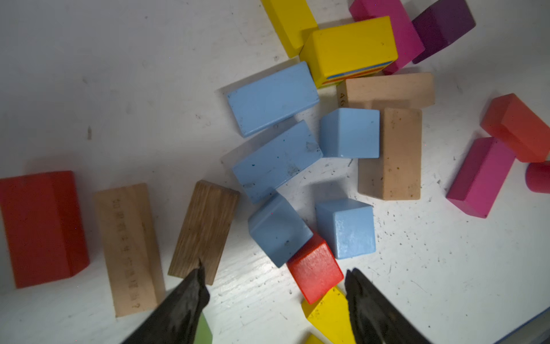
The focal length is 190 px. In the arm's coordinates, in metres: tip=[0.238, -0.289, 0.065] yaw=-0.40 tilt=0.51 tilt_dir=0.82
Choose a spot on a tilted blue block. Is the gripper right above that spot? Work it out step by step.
Tilted blue block: at (278, 230)
Going straight down, the gripper lands at: (266, 256)
Offset right in the image ≈ 0.008 m
Offset up in the image ≈ 0.015 m
Image right, in the arm's axes = (cos(yaw), sin(yaw)) = (cos(-0.40), sin(-0.40)) = (0.921, -0.389)
Image up, in the arm's axes = (-sin(yaw), cos(yaw)) = (0.389, 0.921)
Move = offset right × image right + offset up × image up = 0.008 × (0.921, -0.389) + 0.015 × (0.389, 0.921) = (0.013, 0.011) m
Goal = tip + move = (0.238, -0.289) + (0.013, 0.011) = (0.251, -0.278) m
Distance to move = √(0.013² + 0.011²) = 0.017 m
Lined up (within 0.02 m)? 0.017 < 0.02, so yes
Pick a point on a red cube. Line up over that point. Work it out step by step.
Red cube: at (315, 268)
Going straight down, the gripper lands at: (266, 256)
Offset right in the image ≈ 0.033 m
Offset up in the image ≈ -0.010 m
Image right, in the arm's axes = (cos(yaw), sin(yaw)) = (cos(-0.40), sin(-0.40)) = (0.921, -0.389)
Image up, in the arm's axes = (-sin(yaw), cos(yaw)) = (0.389, 0.921)
Move = offset right × image right + offset up × image up = 0.033 × (0.921, -0.389) + (-0.010) × (0.389, 0.921) = (0.027, -0.022) m
Goal = tip + move = (0.238, -0.289) + (0.027, -0.022) = (0.265, -0.311) m
Distance to move = √(0.027² + (-0.022)²) = 0.035 m
Lined up before moving (within 0.02 m)? 0.035 ≥ 0.02, so no
